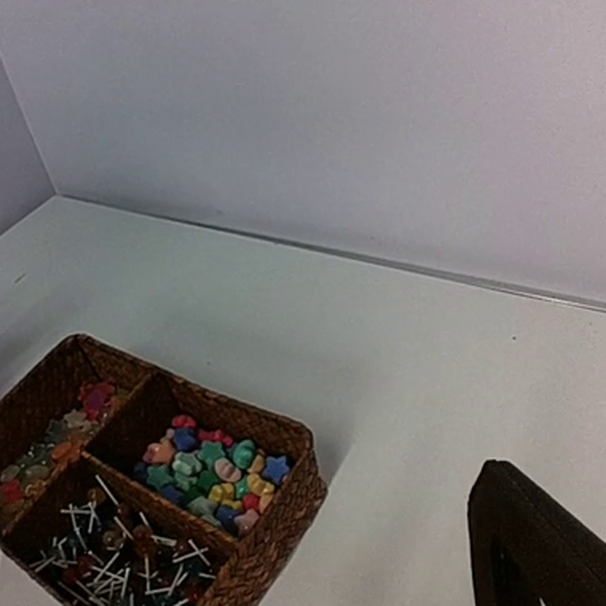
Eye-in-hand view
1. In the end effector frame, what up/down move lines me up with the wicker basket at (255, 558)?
23.5 centimeters down
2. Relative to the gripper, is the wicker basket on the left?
No
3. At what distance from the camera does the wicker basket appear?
About 31.0 centimeters
